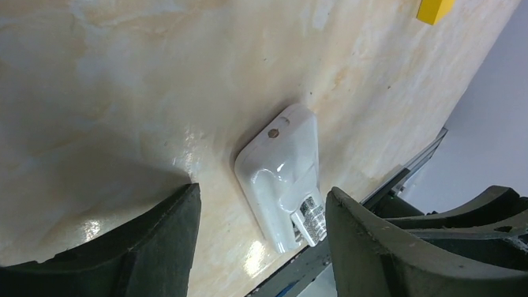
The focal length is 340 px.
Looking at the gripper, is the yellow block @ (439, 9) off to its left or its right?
Right.
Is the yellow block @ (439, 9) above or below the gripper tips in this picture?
Above.
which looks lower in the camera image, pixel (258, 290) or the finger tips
Pixel (258, 290).
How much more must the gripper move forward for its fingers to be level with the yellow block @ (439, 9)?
13.2 cm.
